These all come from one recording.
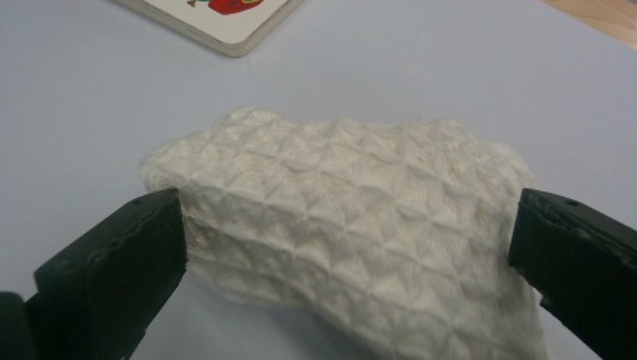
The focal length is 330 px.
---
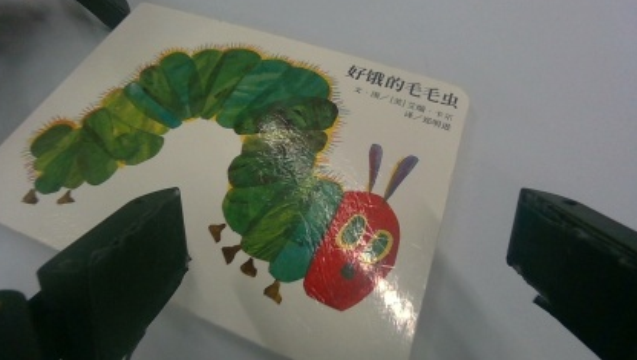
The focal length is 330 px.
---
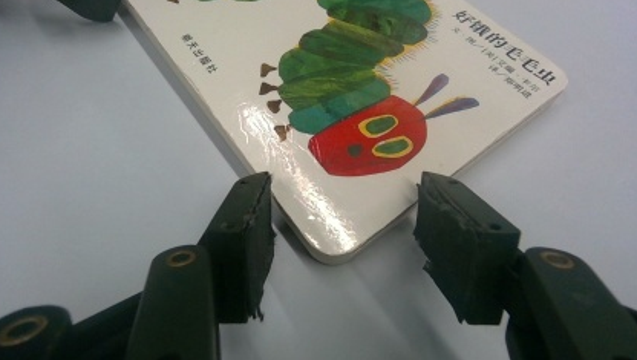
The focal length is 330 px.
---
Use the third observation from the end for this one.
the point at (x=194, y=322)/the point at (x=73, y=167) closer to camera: The point at (x=194, y=322).
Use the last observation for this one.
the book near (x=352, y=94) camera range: 0.12 m.
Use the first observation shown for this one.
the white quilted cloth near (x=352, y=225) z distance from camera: 0.08 m.
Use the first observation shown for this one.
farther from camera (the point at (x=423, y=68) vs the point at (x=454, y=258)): The point at (x=423, y=68).
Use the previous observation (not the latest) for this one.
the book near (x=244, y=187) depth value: 0.13 m.
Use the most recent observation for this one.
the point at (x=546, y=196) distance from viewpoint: 0.12 m.
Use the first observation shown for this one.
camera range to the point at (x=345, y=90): 0.20 m.
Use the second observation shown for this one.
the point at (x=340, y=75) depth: 0.16 m.
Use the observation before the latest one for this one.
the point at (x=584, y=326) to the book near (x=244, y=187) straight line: 0.11 m.
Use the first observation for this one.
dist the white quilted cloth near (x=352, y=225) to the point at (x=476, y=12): 0.23 m.
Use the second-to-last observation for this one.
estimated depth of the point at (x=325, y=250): 0.12 m.
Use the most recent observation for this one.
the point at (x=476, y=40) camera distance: 0.14 m.
